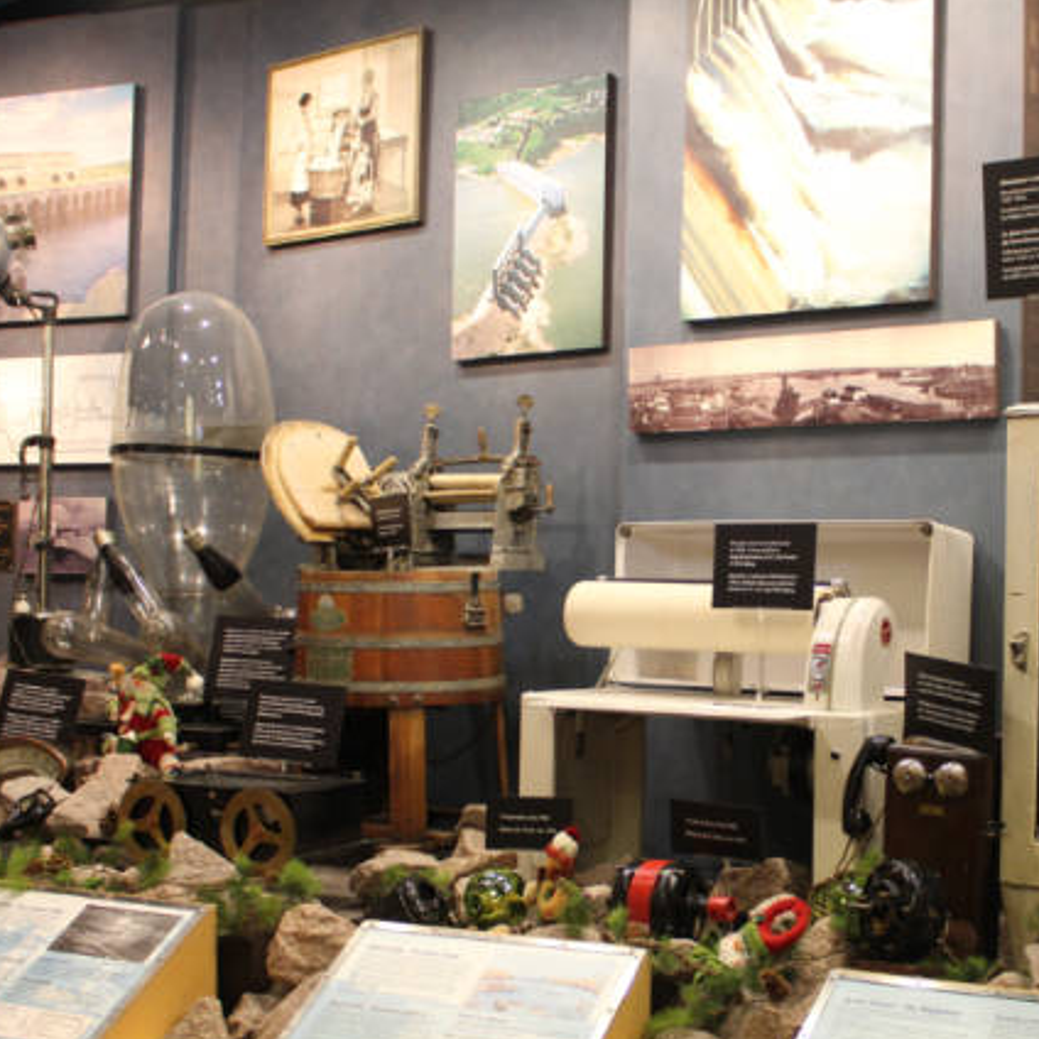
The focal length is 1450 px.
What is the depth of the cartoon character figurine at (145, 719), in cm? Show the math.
Endpoints: (162, 652), (153, 769)
Actual span ~ 35.5 cm
Apparent span = sqrt((162 - 153)**2 + (769 - 652)**2) = 117 px
Depth = focal length * actual span / apparent span = 1450 * 35.5 / 117 = 440.0 cm
